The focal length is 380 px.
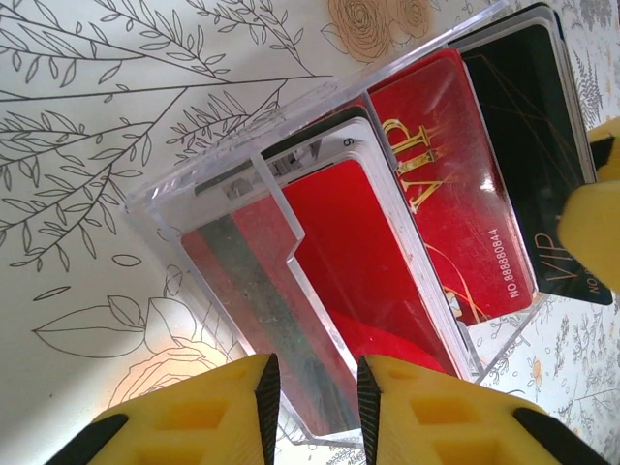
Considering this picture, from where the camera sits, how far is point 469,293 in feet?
0.412

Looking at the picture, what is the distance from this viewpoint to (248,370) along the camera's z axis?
8.0 cm

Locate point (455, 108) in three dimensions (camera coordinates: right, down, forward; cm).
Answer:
(3.8, -3.3, 10.0)

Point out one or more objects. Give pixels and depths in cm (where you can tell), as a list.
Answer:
- clear rectangular plastic case (208, 170)
- thin glossy red credit cards (387, 252): 9.6 cm

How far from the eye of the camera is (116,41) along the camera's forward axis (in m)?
0.105

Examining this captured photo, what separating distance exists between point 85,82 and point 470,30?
0.101 m

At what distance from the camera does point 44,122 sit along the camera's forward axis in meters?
0.094

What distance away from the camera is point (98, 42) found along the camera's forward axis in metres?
0.102

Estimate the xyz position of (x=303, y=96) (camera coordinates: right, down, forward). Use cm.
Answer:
(-0.4, -5.3, 14.6)

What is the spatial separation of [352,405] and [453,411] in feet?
0.189

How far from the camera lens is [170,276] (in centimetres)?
11.2

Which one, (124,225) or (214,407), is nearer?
(214,407)

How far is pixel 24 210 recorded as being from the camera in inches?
3.58

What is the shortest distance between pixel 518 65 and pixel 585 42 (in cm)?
38.7

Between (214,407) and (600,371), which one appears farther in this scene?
(600,371)

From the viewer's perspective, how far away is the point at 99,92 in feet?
0.334

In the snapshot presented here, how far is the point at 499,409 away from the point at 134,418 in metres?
0.061

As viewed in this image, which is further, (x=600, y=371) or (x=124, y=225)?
(x=600, y=371)
